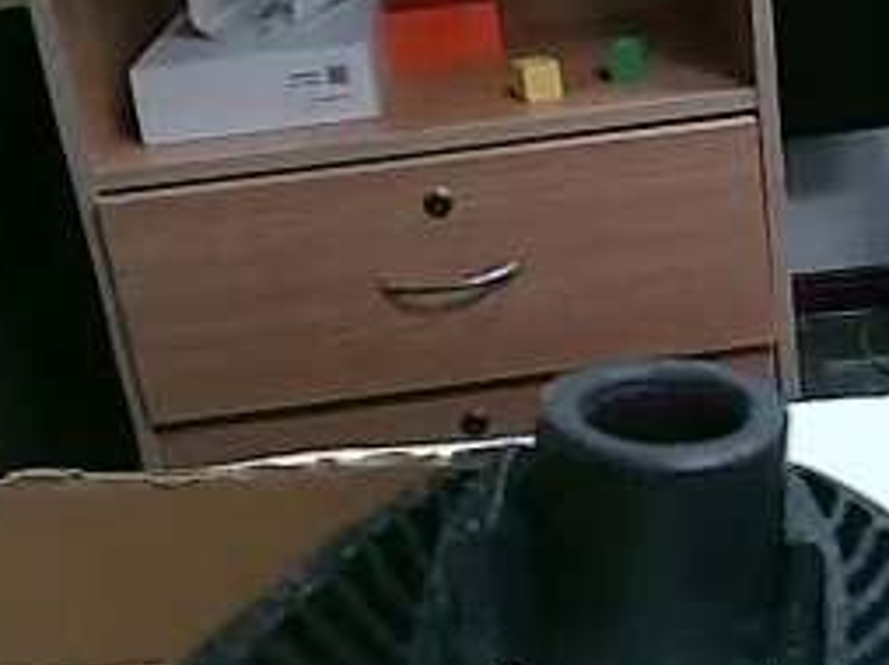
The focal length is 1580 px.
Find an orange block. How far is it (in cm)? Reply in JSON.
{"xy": [439, 22], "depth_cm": 111.5}
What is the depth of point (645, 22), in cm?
116.2
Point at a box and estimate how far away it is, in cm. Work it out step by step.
Location: (313, 75)
Edges: (135, 89), (378, 53)
Size in pixels = sqrt((378 - 135)^2 + (89 - 53)^2) = 246 px
True size ≈ 15.3 cm
Depth = focal length * true size / size in pixels = 1580 * 15.3 / 246 = 98.3 cm
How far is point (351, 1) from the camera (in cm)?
108.6
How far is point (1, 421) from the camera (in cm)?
126.9
